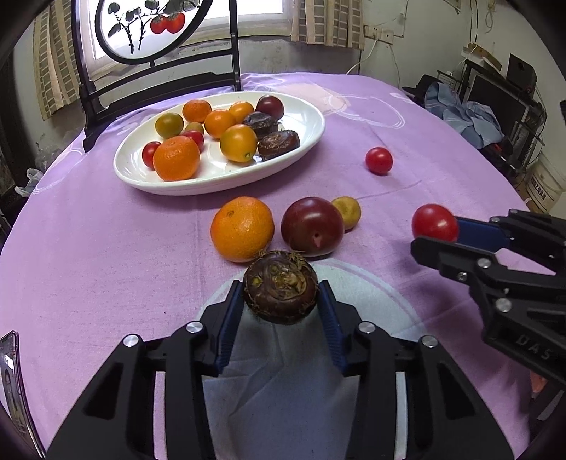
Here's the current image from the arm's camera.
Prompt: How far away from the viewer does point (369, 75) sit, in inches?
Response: It's roughly 34.7 in from the lens.

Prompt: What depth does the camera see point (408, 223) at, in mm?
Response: The camera is 171 mm from point (408, 223).

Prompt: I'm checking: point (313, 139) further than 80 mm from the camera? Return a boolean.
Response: true

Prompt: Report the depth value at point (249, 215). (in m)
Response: Maybe 0.129 m.

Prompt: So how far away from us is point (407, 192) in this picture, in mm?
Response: Somewhere near 196 mm.

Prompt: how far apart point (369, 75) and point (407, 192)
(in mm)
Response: That's roughly 1122 mm.

